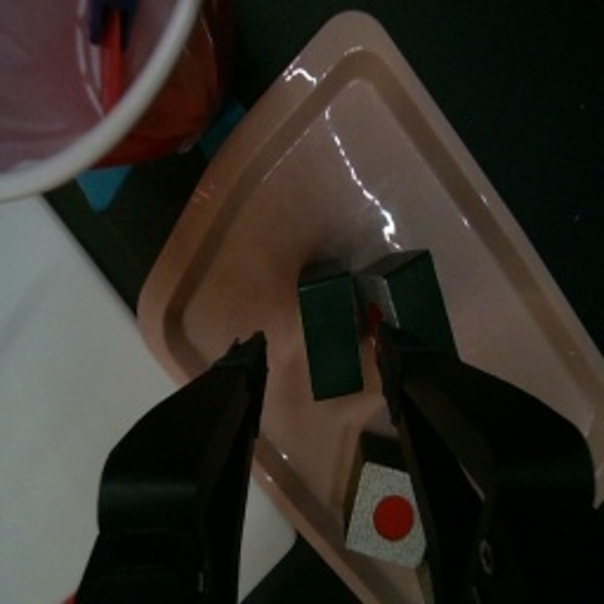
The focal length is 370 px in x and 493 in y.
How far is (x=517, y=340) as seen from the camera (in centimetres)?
18.0

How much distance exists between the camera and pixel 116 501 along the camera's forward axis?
0.230 feet

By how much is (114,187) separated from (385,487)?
16.2 cm

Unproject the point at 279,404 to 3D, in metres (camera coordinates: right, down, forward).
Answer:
(-0.012, 0.039, 0.183)

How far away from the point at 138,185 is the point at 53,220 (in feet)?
0.13

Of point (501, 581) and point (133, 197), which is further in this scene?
point (133, 197)

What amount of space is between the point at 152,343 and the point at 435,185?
0.465 ft

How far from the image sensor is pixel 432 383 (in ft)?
0.32

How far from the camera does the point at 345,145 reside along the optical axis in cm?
16.8

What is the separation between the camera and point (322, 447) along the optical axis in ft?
0.61

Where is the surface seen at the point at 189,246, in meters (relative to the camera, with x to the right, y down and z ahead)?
(-0.050, -0.018, 0.164)

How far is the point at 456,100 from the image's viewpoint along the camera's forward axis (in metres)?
0.17

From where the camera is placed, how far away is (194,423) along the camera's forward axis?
8.4 centimetres

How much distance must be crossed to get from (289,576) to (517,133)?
20.2cm

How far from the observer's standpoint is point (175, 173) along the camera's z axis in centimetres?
16.8

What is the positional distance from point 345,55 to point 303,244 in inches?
2.48

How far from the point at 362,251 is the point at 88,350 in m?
0.13

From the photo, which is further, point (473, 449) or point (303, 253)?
point (303, 253)

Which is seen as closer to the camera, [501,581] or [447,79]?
[501,581]

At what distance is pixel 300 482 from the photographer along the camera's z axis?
0.19 m

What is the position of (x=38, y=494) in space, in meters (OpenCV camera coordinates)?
(-0.132, 0.073, 0.183)
